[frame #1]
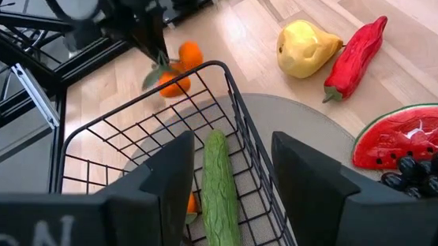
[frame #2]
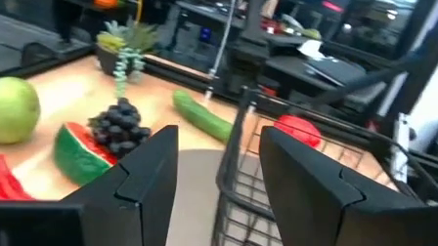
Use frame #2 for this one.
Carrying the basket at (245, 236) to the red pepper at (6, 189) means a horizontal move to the left in the frame.
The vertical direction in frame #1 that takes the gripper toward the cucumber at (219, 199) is down.
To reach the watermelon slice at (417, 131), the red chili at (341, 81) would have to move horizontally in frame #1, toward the right.
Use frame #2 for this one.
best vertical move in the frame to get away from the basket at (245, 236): up
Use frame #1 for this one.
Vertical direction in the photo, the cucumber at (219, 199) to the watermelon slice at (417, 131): up.
